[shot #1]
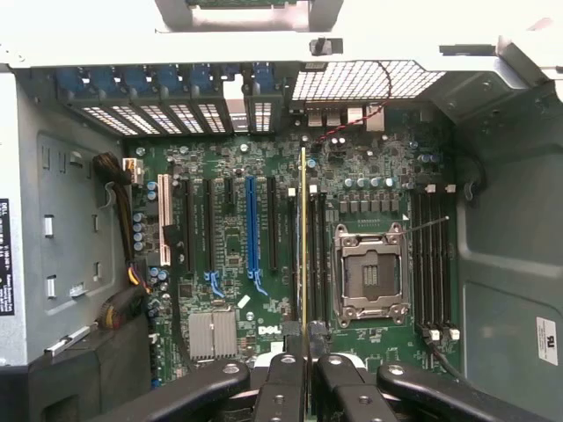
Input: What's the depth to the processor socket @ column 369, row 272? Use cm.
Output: ~34.3 cm
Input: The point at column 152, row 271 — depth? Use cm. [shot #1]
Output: ~32.8 cm
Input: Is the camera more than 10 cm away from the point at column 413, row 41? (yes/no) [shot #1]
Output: Yes
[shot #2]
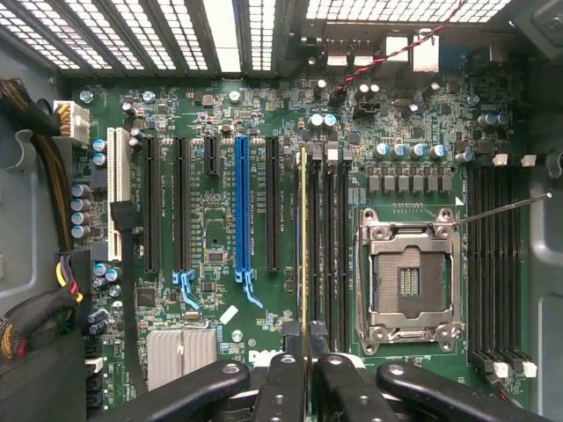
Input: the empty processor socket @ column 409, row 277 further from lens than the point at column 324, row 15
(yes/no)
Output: Yes
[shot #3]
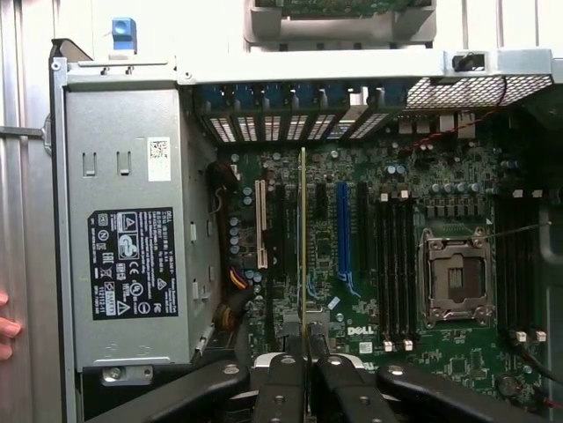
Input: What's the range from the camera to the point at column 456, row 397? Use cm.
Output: ~8.3 cm
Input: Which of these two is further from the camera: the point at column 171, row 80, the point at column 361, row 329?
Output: The point at column 361, row 329
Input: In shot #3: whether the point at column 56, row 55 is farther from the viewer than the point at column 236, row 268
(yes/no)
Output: No
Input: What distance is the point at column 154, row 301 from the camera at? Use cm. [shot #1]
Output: ~33.4 cm
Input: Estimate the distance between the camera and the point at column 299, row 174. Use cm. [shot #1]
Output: ~34.2 cm
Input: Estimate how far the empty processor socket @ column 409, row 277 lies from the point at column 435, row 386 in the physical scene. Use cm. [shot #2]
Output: ~16.2 cm
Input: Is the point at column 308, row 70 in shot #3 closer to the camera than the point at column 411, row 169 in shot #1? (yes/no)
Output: Yes
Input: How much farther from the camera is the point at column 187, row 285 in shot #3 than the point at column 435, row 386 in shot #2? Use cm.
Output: 11.6 cm
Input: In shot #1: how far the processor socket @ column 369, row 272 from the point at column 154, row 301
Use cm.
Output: ~21.2 cm
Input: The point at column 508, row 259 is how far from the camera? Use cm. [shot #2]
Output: ~25.1 cm
